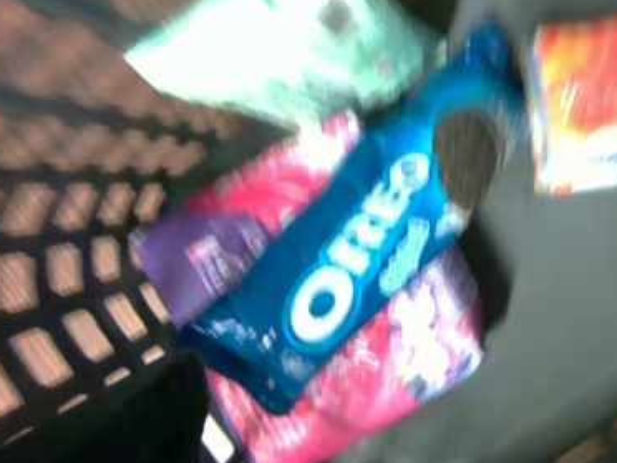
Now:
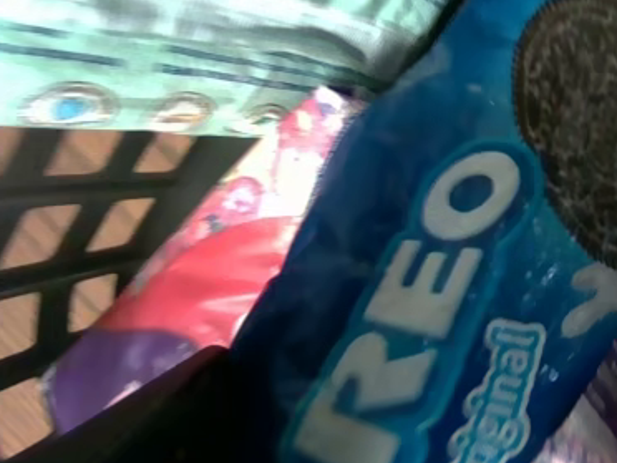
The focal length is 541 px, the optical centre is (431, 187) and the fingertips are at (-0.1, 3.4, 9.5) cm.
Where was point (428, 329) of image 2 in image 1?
[389, 217]
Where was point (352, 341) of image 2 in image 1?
[354, 215]
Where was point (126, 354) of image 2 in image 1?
[211, 221]
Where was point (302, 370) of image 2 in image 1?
[329, 225]
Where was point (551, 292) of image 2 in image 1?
[434, 212]
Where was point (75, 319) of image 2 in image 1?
[138, 209]
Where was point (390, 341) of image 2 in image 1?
[370, 218]
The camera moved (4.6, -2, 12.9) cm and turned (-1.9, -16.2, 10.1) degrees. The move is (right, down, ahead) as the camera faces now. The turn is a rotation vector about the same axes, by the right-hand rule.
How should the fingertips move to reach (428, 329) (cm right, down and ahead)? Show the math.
Match in image 1: (389, 217)
Lens distortion: small
With the camera's turn undone = (389, 217) rotated by (1.9, 16.2, -10.1) degrees = (547, 193)
Parallax in y = 193 - 329 = -136 px
Pixels from centre = 193 - 187 = 6 px
Depth = (focal length · move down - pixels from centre · move ahead) / parallax = (541 · (-2) - 6 · 12.9) / (-136) = (-1082 - 77.4) / (-136) = -1159.4 / (-136) = 8.5 cm
Right of the camera = (x - centre x) · depth / focal length = (428 - 431) · 8.5 / 541 = 0.0 cm
Down from the camera = (y - centre y) · depth / focal length = (329 - 187) · 8.5 / 541 = 2.2 cm
Offset = (right, down, depth) - fingertips = (0.0, 2.2, 8.5) - (-0.1, 3.4, 9.5) = (0.1, -1.2, -1.0) cm
Between the fingers? maybe
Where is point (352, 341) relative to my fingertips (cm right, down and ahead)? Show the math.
Match in image 1: (354, 215)
Lens distortion: small
With the camera's turn undone = (354, 215) rotated by (1.9, 16.2, -10.1) degrees = (512, 197)
Parallax in x = 512 - 352 = 160 px
Pixels from centre = 512 - 431 = 81 px
Depth = (focal length · move right - pixels from centre · move ahead) / parallax = (541 · 4.6 - 81 · 12.9) / 160 = (2488.6 - 1044.9) / 160 = 1443.7 / 160 = 9.0 cm
Right of the camera = (x - centre x) · depth / focal length = (352 - 431) · 9.0 / 541 = -1.3 cm
Down from the camera = (y - centre y) · depth / focal length = (341 - 187) · 9.0 / 541 = 2.6 cm
Offset = (right, down, depth) - fingertips = (-1.3, 2.6, 9.0) - (-0.1, 3.4, 9.5) = (-1.2, -0.8, -0.5) cm
Between the fingers? yes
